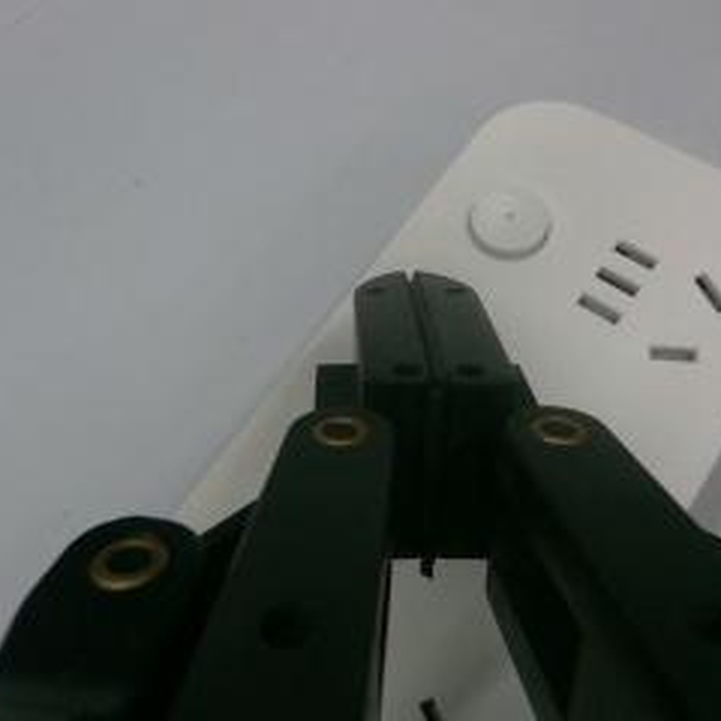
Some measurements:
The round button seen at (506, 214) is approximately 1.4 cm in width.
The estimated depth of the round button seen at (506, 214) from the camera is 12.2 cm.
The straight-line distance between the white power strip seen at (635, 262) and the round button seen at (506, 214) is 2.5 cm.
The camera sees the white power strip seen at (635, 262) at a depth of 11.8 cm.
